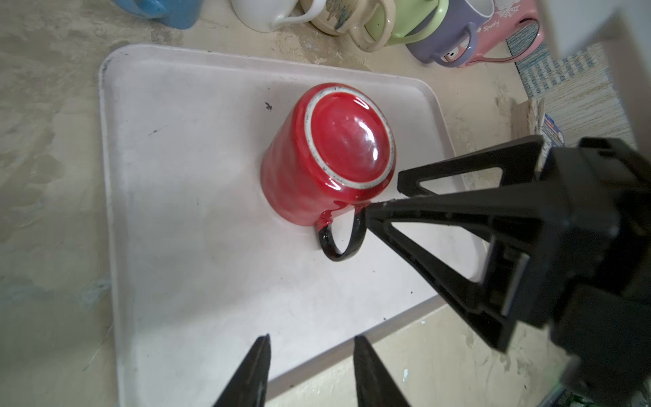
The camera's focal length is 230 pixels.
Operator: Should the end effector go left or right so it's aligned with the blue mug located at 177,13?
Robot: left
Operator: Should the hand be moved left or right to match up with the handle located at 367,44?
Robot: right
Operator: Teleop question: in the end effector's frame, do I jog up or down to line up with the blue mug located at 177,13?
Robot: up
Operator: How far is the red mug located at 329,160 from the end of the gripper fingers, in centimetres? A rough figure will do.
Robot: 8 centimetres
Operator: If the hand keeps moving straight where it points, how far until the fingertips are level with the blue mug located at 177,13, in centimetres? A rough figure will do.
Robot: 17 centimetres
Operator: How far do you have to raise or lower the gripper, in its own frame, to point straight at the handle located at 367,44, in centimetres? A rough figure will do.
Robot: up: 12 centimetres
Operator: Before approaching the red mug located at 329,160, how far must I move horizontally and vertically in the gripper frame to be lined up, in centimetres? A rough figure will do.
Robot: right: 1 centimetre, up: 5 centimetres
